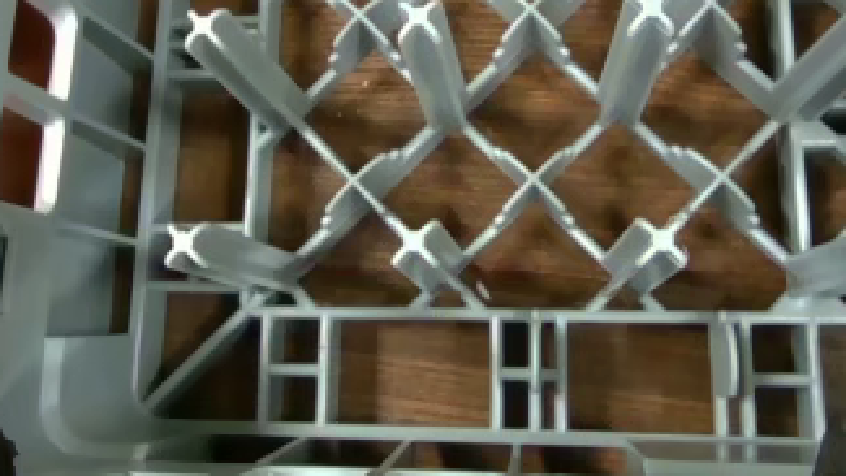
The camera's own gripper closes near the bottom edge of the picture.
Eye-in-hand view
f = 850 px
(1) The dishwasher rack at 631,79 is to the right of the end effector, true? (yes/no)
Solution: yes
(2) From where this photo was taken, how far away is the dishwasher rack at 631,79? Answer in a sentence.
Solution: It's roughly 0.218 meters from the lens.
